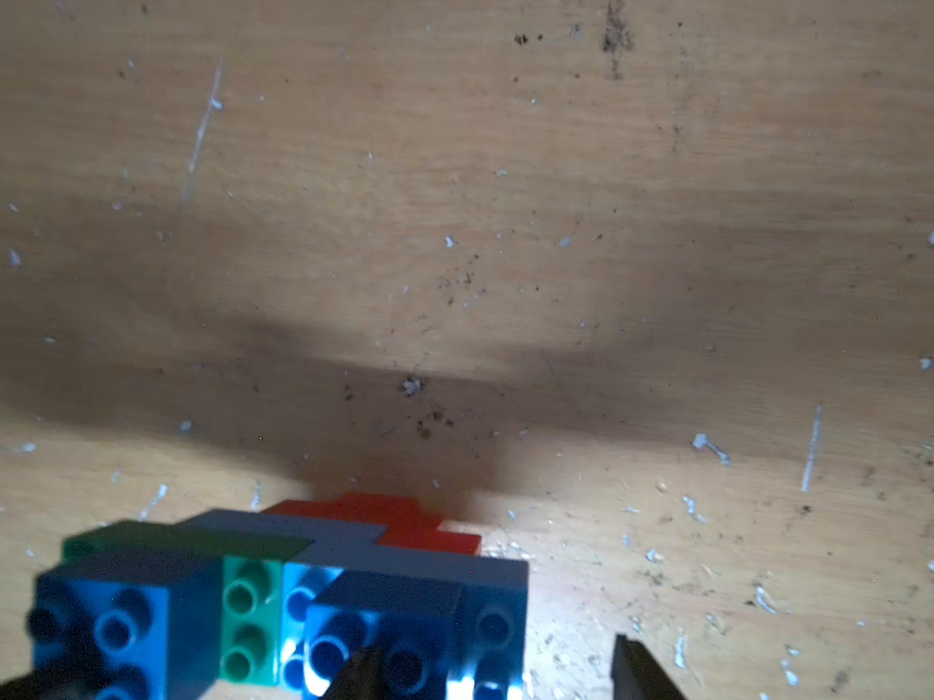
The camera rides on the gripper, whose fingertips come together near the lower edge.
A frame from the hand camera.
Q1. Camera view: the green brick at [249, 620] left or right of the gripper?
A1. left

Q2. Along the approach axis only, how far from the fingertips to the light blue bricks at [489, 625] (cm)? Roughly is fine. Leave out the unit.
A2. 1

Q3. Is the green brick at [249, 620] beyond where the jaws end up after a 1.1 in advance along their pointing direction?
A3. No.

